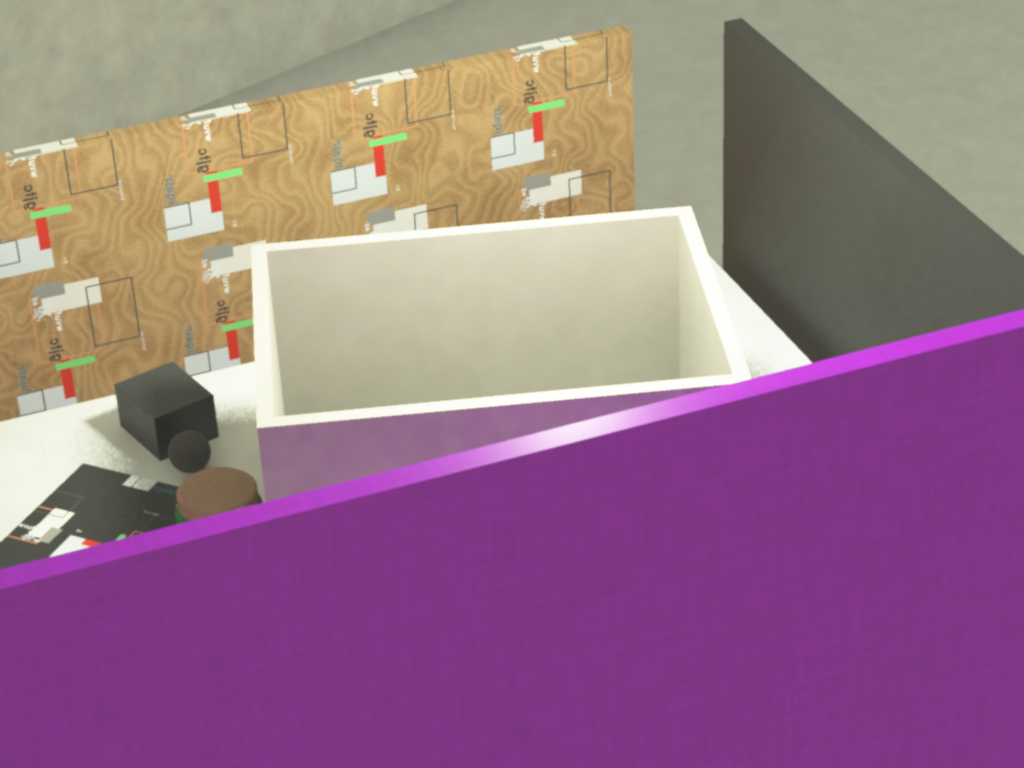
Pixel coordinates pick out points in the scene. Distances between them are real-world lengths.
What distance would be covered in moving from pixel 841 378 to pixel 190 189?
1.105 metres

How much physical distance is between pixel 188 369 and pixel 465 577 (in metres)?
1.132

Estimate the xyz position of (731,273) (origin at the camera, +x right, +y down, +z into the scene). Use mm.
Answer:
(234, -118, 2602)

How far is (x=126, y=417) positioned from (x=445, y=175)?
526 mm

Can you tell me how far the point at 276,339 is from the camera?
7.337ft

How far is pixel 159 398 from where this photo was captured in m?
2.306

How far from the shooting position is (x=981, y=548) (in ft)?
5.828

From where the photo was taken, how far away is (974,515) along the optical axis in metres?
1.757

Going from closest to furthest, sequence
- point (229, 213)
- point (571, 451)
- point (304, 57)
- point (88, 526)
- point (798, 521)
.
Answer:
point (571, 451) → point (798, 521) → point (88, 526) → point (229, 213) → point (304, 57)

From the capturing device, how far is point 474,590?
5.309 feet

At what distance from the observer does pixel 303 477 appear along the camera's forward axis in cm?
197.5

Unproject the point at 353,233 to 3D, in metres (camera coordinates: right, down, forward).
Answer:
(-0.174, -0.165, 2.676)

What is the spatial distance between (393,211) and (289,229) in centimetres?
11.9

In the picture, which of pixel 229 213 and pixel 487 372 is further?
pixel 229 213

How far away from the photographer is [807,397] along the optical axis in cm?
164.2

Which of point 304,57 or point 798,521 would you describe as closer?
point 798,521

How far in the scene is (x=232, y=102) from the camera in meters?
4.966
